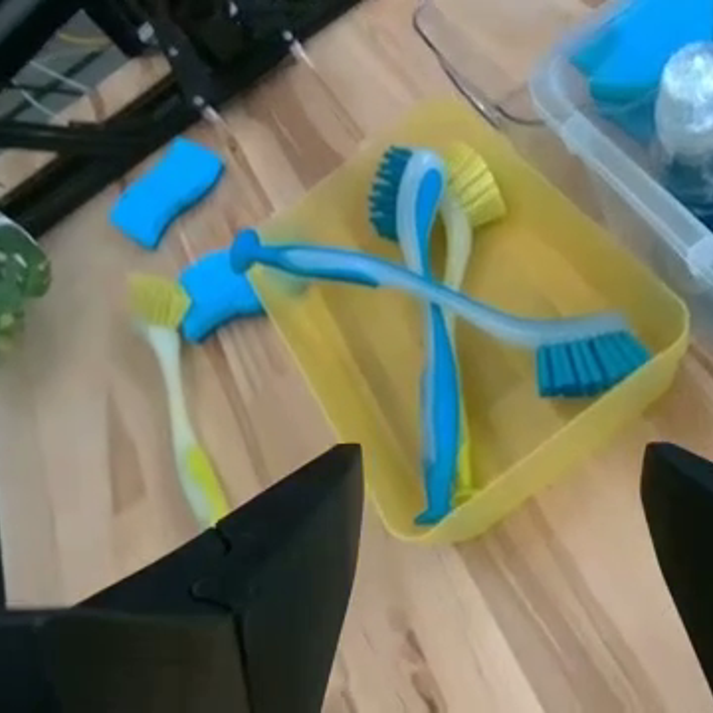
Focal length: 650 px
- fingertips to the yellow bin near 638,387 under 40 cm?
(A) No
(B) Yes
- B
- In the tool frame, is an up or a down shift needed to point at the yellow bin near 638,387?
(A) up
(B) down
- B
